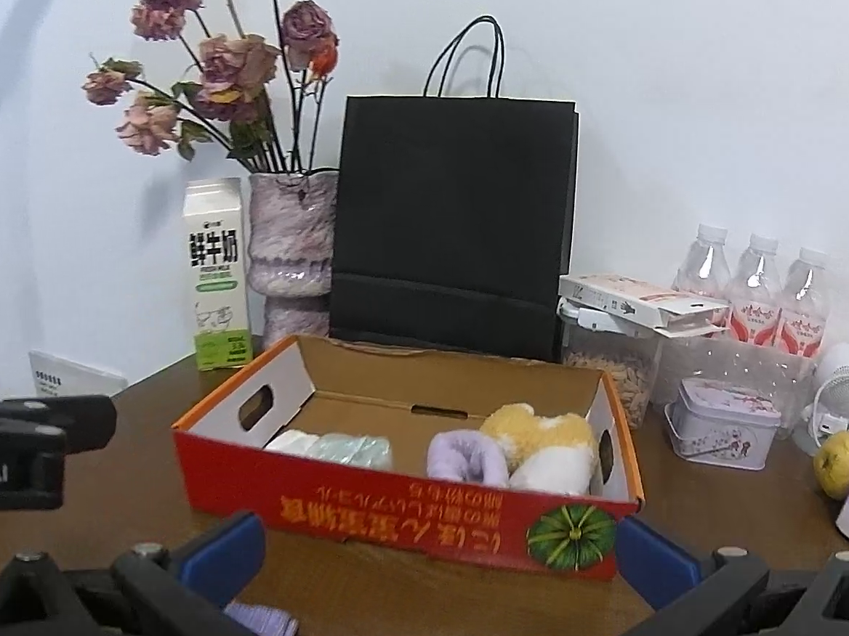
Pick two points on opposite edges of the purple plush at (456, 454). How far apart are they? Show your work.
True size ≈ 5.6 cm
Endpoints: (427, 451), (505, 461)
Size in pixels = √((505 − 427)² + (461 − 451)²) = 79 px
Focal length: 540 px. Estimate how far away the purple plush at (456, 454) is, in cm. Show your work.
Depth = focal length × true size ÷ size in pixels = 540 × 5.6 ÷ 79 = 38.3 cm
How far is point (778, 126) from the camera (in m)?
0.463
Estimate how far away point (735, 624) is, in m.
0.071
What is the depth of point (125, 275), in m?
0.855
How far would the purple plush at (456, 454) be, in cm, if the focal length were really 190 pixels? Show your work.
Depth = focal length × true size ÷ size in pixels = 190 × 5.6 ÷ 79 = 13.5 cm
